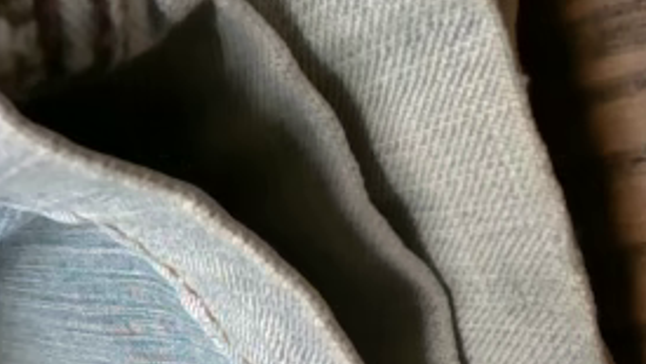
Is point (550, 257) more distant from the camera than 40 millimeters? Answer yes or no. Yes
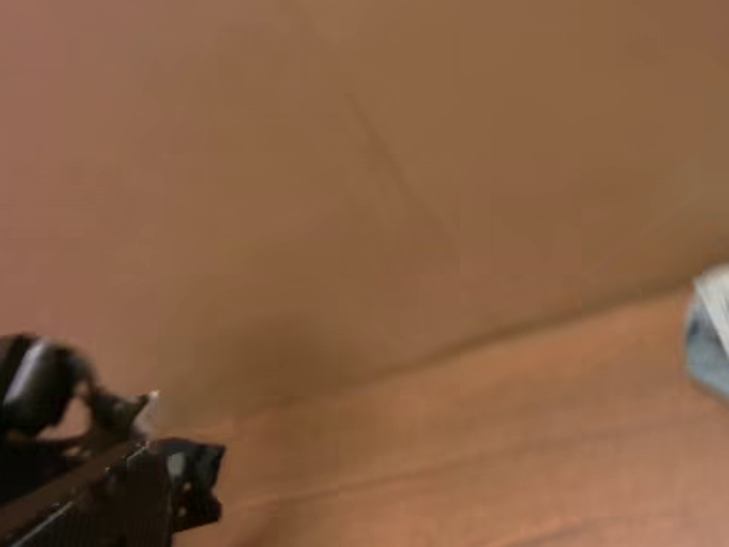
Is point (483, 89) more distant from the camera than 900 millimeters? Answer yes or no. No
